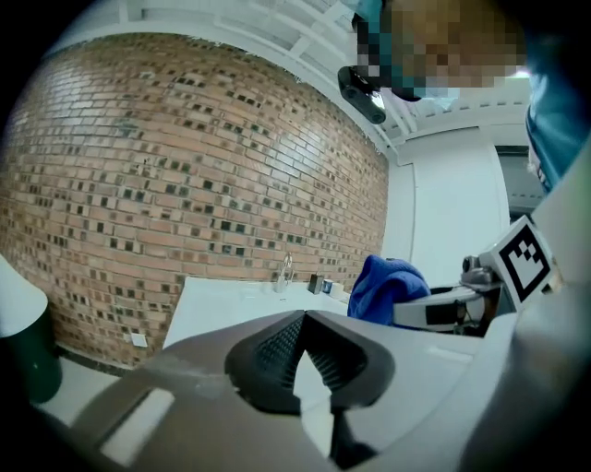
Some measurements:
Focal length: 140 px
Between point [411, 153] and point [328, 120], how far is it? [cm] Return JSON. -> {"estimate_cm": 127.2}
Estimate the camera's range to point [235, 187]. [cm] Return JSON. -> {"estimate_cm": 67.8}
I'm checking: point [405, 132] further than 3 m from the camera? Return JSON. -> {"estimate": false}
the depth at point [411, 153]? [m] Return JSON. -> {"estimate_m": 1.359}
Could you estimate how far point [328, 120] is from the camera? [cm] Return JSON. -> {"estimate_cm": 97.7}
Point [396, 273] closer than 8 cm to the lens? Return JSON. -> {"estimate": false}
